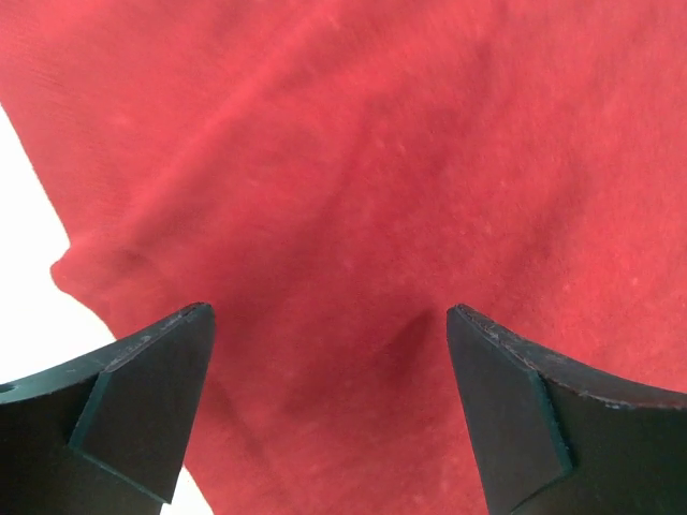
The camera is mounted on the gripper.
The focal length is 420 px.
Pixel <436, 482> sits 7 in from the camera.
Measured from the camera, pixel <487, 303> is 6 in away.
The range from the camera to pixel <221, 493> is 7 in.
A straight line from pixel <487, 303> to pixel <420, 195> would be 2 in long.
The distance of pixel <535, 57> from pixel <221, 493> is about 8 in.
